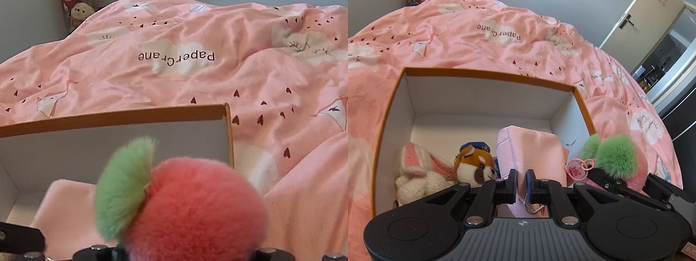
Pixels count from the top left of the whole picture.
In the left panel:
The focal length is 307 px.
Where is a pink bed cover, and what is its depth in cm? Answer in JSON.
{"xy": [332, 101], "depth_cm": 48.2}
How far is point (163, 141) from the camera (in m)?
0.320
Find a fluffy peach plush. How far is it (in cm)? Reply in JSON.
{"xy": [196, 235], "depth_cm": 9.6}
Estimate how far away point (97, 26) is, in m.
0.890
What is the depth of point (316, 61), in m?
0.664
